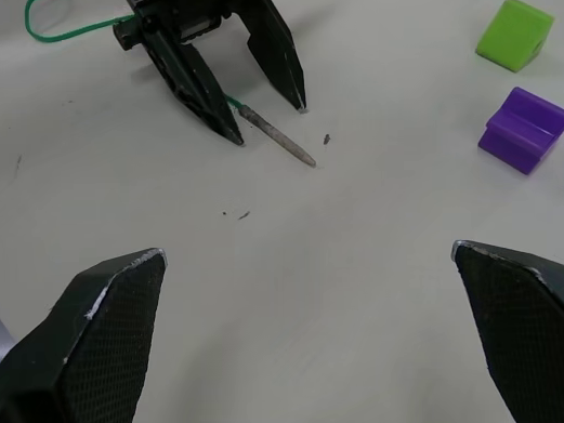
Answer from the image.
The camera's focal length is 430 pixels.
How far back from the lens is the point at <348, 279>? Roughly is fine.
Around 18cm.
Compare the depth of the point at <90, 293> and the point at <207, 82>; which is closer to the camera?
The point at <90, 293>.
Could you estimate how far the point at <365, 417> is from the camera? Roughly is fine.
Around 14cm.
